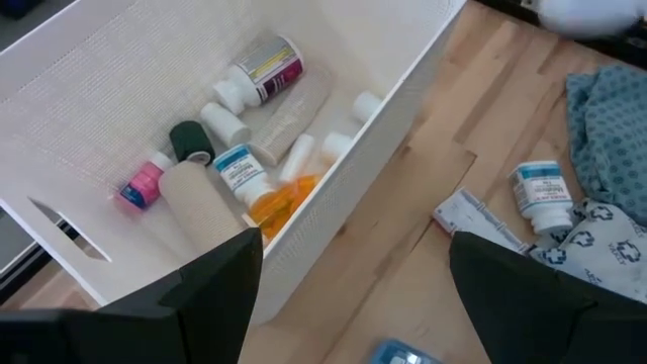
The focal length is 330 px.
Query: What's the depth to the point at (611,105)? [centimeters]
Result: 41.7 cm
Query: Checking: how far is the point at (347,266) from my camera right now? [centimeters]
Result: 39.8 cm
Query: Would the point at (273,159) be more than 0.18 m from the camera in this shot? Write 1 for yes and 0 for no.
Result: 1
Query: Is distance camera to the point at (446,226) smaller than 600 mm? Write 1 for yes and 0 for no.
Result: 1
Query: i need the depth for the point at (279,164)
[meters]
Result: 0.447 m
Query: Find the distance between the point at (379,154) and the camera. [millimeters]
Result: 348 mm
